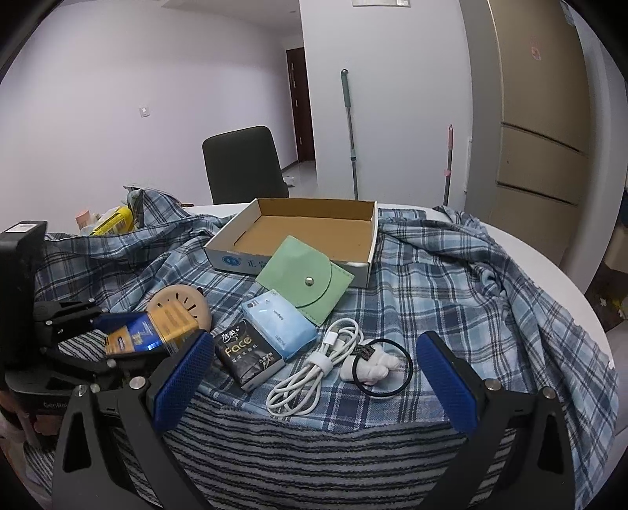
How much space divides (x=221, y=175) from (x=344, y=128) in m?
0.75

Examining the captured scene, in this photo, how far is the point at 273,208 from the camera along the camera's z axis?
0.47 m

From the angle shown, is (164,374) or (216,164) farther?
(216,164)

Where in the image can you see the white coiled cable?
(314, 368)

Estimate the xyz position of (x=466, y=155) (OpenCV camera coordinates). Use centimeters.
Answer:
(88.7, -61.3, 108.5)

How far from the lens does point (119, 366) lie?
11.2cm

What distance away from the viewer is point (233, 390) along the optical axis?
19.5 cm

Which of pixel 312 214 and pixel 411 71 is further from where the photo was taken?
pixel 411 71

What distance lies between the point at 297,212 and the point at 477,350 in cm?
38.5

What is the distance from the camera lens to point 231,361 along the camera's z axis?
0.649ft

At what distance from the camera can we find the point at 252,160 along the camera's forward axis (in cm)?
107.6

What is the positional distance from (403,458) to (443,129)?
4.755ft

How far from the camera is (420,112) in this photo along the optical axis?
3.434 feet

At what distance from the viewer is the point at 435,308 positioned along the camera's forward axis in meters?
0.25

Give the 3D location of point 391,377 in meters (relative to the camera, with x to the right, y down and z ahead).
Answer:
(0.070, 0.104, 0.190)

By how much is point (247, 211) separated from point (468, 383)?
0.44 metres

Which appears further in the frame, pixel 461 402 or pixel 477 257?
pixel 477 257

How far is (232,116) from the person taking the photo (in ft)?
7.58
